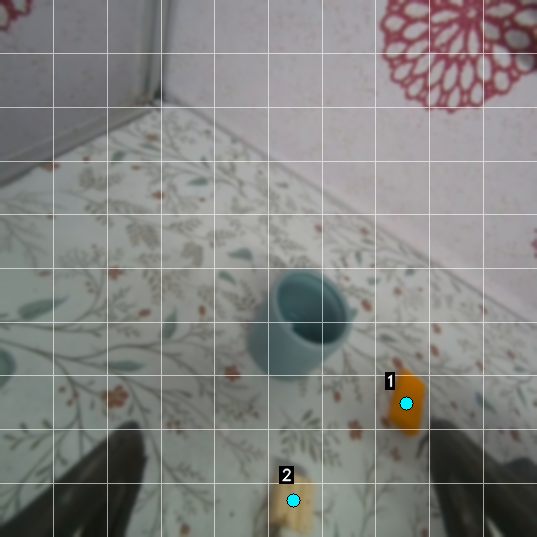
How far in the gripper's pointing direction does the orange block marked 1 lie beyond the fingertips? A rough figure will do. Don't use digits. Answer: Sixteen centimetres
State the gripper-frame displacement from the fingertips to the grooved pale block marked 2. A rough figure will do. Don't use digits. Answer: Right zero centimetres, down fifteen centimetres and forward six centimetres
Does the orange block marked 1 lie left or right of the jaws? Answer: Right
